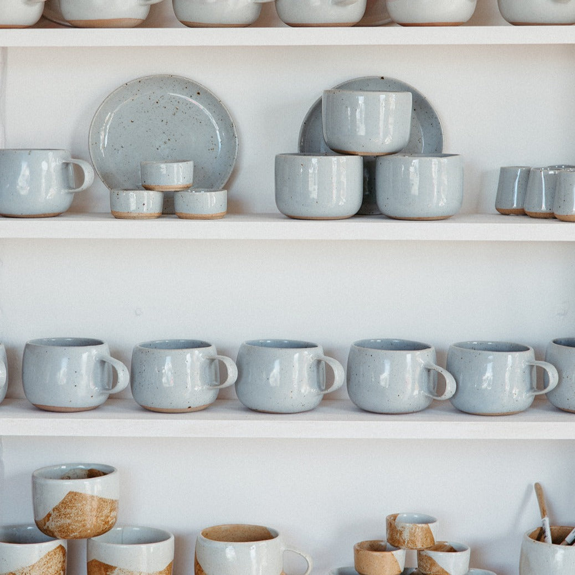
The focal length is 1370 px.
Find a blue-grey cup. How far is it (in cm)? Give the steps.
Pixel: (284, 375)
Edges: (238, 375), (344, 376)
Size in the image = √((344 − 238)² + (376 − 375)²) = 106 px
Actual size ≈ 12.2 cm
Distance from the camera = focal length × actual size ÷ size in the image = 1370 × 12.2 ÷ 106 = 157.7 cm
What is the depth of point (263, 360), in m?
1.581
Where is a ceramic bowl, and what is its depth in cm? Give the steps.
Pixel: (366, 121)
Edges: (321, 118), (410, 123)
Size in the image = √((410 − 321)² + (123 − 118)²) = 89 px
Actual size ≈ 10.0 cm
Distance from the camera = focal length × actual size ÷ size in the image = 1370 × 10.0 ÷ 89 = 153.9 cm
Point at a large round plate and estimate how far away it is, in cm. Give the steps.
Pixel: (162, 131)
Edges: (90, 131), (236, 133)
Size in the image = √((236 − 90)² + (133 − 131)²) = 146 px
Actual size ≈ 17.6 cm
Distance from the camera = focal length × actual size ÷ size in the image = 1370 × 17.6 ÷ 146 = 165.2 cm
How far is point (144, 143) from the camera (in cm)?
165.3
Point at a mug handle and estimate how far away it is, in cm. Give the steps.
Pixel: (448, 383)
Edges: (434, 363), (447, 398)
Size in the image = √((447 − 434)² + (398 − 363)²) = 37 px
Actual size ≈ 4.3 cm
Distance from the camera = focal length × actual size ÷ size in the image = 1370 × 4.3 ÷ 37 = 159.2 cm
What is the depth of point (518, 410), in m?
1.584
